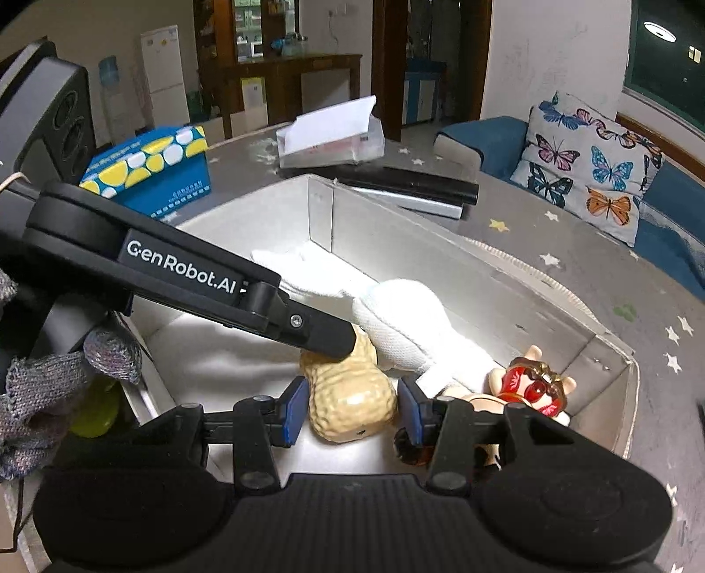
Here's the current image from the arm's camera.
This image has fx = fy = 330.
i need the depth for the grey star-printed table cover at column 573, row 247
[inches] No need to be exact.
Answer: The camera is 13 in from the grey star-printed table cover at column 573, row 247.
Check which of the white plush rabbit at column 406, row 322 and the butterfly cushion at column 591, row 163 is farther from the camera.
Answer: The butterfly cushion is farther.
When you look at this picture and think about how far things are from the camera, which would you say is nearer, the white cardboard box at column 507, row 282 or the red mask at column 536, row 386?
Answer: That's the red mask.
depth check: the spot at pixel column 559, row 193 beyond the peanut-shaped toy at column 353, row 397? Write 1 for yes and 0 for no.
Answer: 1
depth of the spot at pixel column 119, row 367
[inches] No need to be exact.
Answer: Maybe 4 in.
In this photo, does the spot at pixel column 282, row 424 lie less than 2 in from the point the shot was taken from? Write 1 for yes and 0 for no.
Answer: 0
